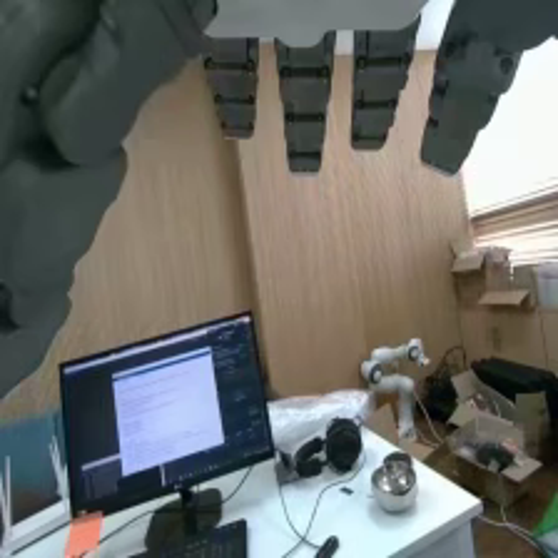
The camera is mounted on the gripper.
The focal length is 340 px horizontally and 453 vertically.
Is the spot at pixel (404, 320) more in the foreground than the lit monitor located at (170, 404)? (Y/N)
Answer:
N
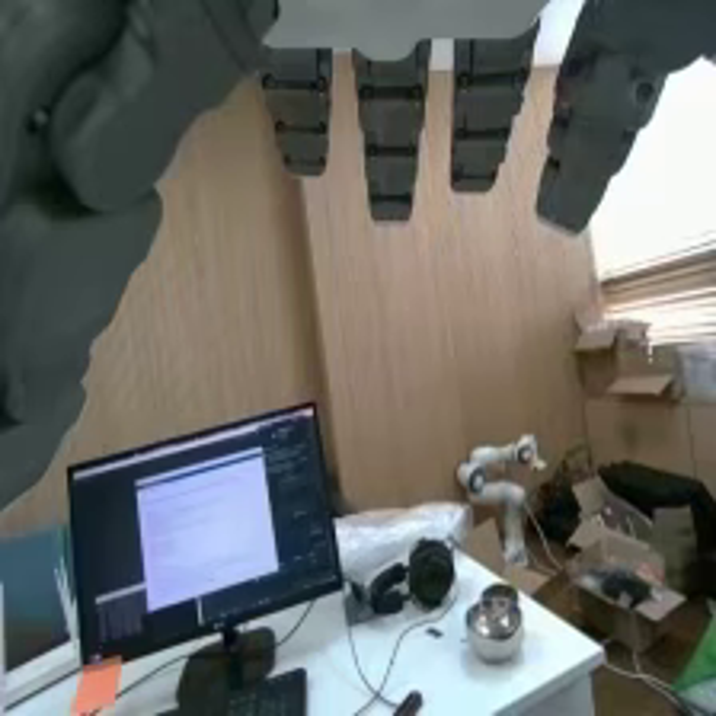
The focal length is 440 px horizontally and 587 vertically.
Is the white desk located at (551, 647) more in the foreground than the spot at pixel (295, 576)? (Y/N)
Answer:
Y
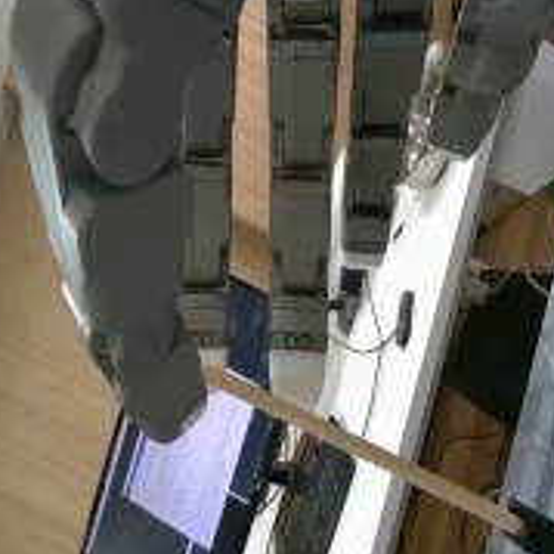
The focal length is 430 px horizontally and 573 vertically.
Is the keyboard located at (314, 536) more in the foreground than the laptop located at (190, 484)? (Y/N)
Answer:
Y
